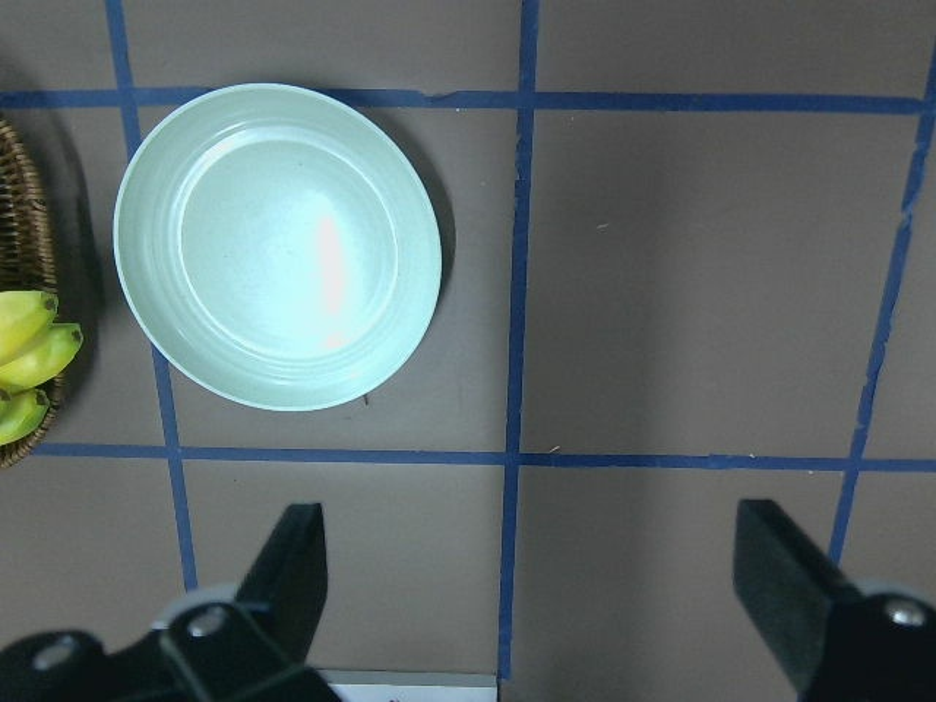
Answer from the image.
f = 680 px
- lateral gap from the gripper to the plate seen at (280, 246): 14cm left
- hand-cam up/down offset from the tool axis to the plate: 5cm up
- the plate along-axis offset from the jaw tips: 28cm
